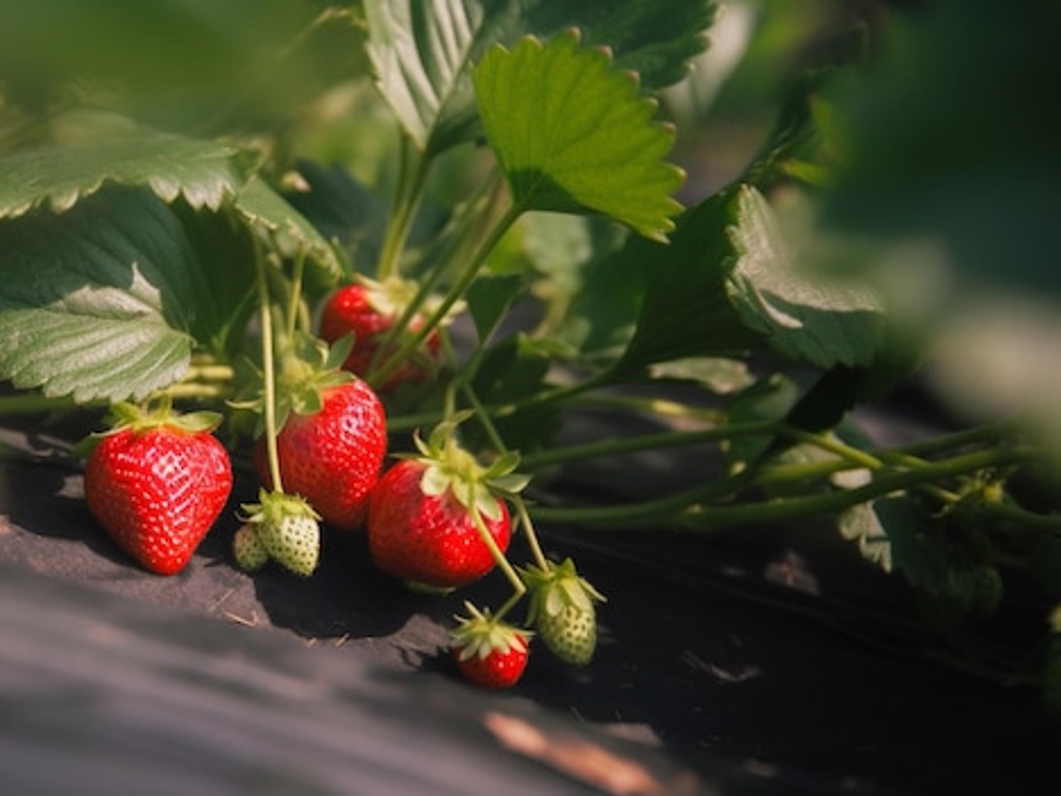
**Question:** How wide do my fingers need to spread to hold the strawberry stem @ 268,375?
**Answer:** 0.3 centimetres.

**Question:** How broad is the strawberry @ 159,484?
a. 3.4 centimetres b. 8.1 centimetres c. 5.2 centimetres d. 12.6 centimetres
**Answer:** a. 3.4 centimetres

